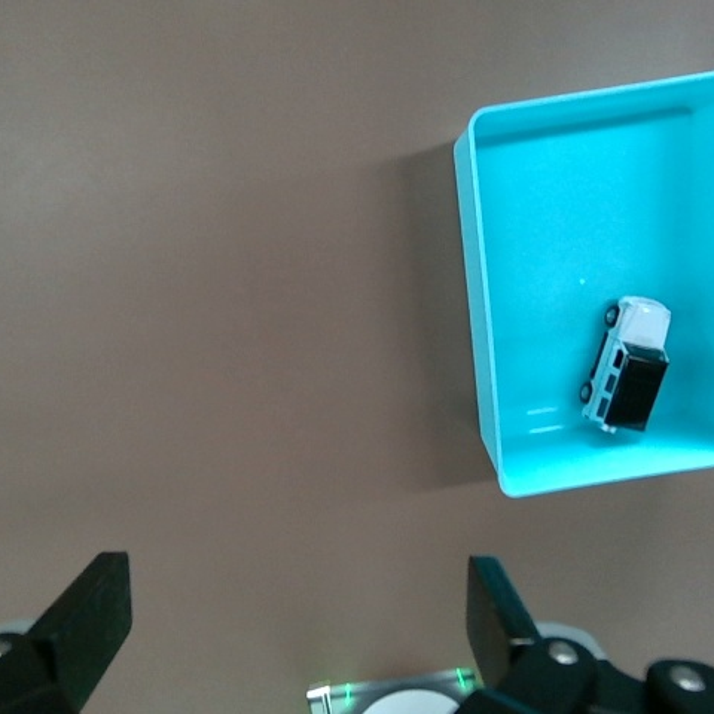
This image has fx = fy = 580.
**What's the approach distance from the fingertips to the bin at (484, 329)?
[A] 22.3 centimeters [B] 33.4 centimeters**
B

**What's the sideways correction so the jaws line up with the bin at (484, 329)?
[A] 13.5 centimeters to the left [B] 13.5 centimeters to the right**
B

